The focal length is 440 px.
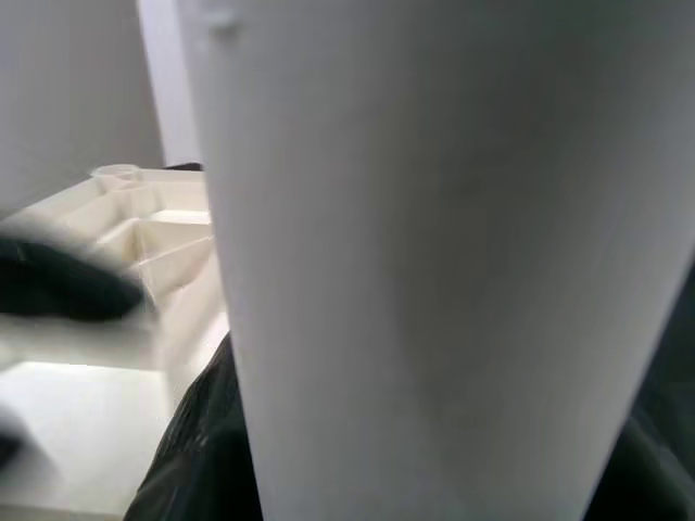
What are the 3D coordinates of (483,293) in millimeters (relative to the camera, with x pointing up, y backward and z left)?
(-4, -50, -16)

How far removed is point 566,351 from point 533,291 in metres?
0.01

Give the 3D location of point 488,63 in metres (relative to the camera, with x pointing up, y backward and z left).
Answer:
(0.019, -0.042, -0.013)

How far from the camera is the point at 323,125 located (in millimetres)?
47

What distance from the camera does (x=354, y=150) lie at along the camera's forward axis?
4.7 cm

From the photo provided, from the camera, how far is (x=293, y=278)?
0.179 feet

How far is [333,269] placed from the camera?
5.3cm

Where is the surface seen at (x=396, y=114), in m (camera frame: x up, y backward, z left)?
(0.015, -0.045, -0.005)

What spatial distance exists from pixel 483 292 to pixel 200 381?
1.80 inches

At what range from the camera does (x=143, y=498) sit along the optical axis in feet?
0.18

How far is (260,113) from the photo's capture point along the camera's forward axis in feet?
0.16

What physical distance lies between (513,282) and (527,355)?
0.01 m

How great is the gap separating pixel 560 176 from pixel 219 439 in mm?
53

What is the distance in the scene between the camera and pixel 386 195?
48 millimetres

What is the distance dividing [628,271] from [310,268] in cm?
3.6

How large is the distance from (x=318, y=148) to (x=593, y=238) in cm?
3.1

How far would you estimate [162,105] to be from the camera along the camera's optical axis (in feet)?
2.67

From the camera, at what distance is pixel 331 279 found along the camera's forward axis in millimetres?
53
